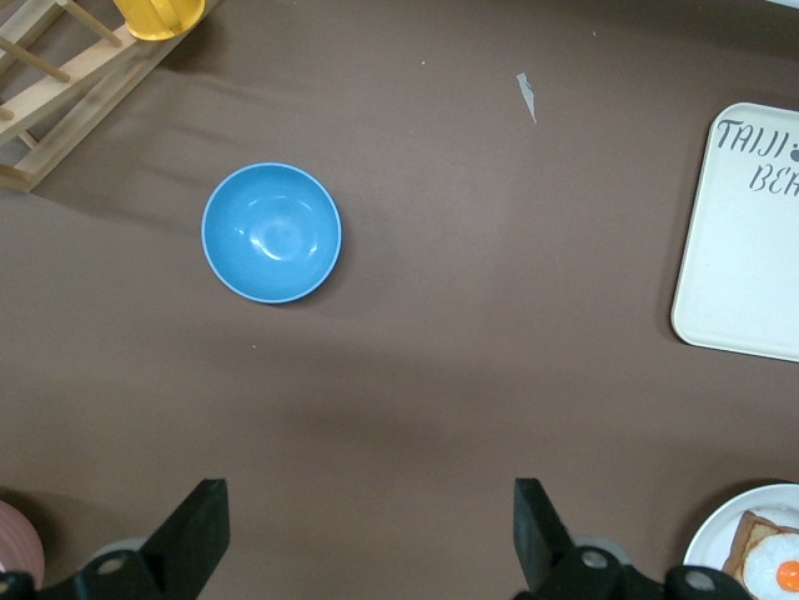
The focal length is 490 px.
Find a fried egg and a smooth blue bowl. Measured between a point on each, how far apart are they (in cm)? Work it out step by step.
Fried egg: pixel (772, 561), depth ≈ 53.5 cm
Smooth blue bowl: pixel (270, 219), depth ≈ 49.9 cm
Difference in the image plane ≈ 66.3 cm
Depth difference = 53.5 - 49.9 = 3.6 cm
Straight-line distance = √(difference in the image plane² + depth difference²) = √(66.3² + 3.6²) = 66.4 cm
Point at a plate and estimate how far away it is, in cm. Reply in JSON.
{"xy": [775, 503], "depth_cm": 53.7}
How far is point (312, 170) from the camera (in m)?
0.512
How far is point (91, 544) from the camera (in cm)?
54.2
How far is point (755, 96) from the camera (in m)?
0.519
